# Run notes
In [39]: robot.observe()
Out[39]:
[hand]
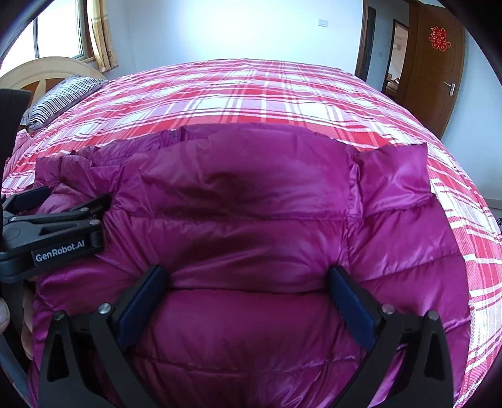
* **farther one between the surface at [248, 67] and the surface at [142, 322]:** surface at [248, 67]
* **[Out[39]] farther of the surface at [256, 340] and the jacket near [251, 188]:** jacket near [251, 188]
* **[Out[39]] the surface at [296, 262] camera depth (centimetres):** 10.5
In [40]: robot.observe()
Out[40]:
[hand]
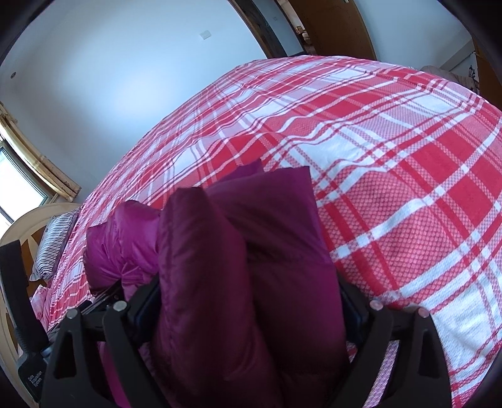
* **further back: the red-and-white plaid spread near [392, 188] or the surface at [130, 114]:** surface at [130, 114]
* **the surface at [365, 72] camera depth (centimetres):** 21.0
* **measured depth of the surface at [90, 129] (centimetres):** 142.5
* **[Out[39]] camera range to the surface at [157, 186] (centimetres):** 11.8
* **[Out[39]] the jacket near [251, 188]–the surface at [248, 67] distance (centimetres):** 73.1
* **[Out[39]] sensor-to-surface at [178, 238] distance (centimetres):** 11.1
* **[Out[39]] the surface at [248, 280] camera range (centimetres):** 10.4
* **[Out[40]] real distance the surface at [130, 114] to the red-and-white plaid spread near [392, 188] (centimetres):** 214.0
